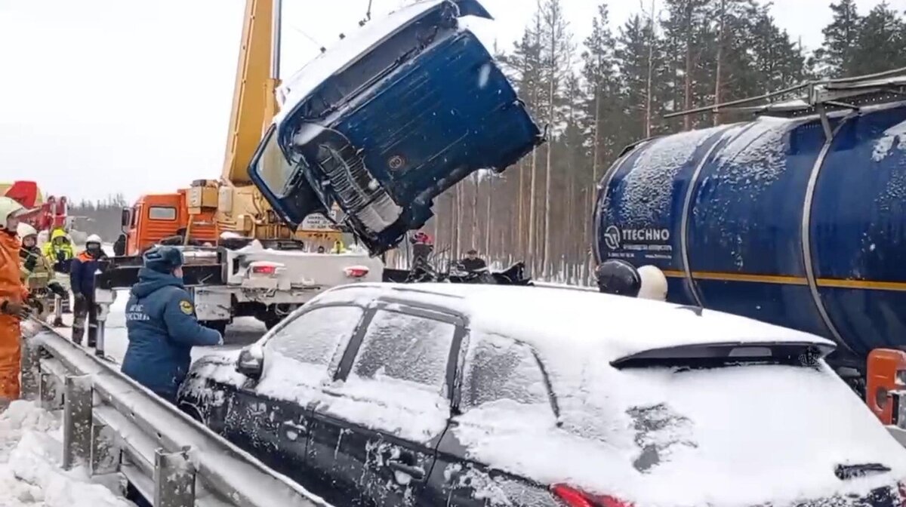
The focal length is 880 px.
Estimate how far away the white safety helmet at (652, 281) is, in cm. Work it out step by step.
Opposite edges: (651, 265), (651, 299)
True span ≈ 23.8 cm
Span in pixels = 299 − 265 = 34 px
Distance = focal length × true span / span in pixels = 880 × 23.8 / 34 = 616.0 cm
